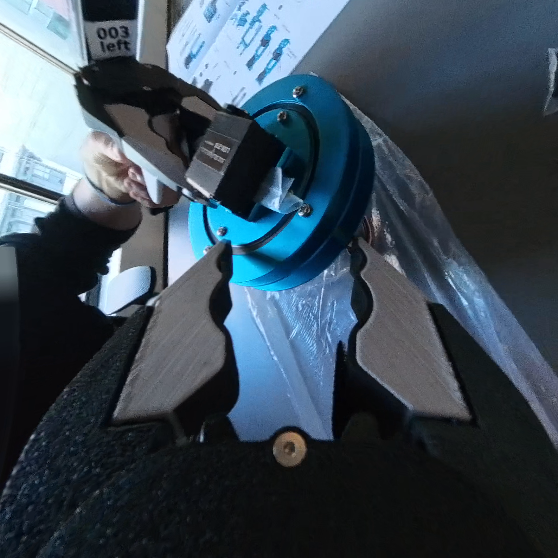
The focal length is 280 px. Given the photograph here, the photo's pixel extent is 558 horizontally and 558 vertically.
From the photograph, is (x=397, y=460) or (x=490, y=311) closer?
(x=397, y=460)

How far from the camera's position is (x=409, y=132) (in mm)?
179

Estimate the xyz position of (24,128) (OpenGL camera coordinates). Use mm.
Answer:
(-1615, 969, -1862)

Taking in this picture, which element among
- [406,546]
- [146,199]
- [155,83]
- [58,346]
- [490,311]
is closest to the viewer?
[406,546]

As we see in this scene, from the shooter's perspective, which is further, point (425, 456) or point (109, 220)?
point (109, 220)

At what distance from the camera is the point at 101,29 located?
8.36 inches

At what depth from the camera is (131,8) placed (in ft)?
0.688

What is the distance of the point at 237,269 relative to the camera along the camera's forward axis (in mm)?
148

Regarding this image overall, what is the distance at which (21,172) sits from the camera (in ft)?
5.787

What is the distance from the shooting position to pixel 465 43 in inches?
6.52

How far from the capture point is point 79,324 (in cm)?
42.3

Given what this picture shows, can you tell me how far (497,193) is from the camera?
0.458 feet

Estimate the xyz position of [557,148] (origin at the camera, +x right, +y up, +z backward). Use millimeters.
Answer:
(134, 63, -126)

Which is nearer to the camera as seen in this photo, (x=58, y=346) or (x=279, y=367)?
(x=279, y=367)

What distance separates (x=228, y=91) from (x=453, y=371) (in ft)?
1.299

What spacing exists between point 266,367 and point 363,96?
22.2 centimetres

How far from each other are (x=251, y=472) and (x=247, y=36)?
1.466 ft

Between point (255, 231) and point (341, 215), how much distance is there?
0.044 meters

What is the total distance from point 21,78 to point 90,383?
2.868m

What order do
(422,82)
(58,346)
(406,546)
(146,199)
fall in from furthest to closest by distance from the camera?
(58,346) > (146,199) > (422,82) > (406,546)

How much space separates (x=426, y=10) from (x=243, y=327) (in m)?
0.274

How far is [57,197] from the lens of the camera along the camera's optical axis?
71.82 inches

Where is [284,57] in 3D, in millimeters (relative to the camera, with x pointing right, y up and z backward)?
(7, 233, -288)
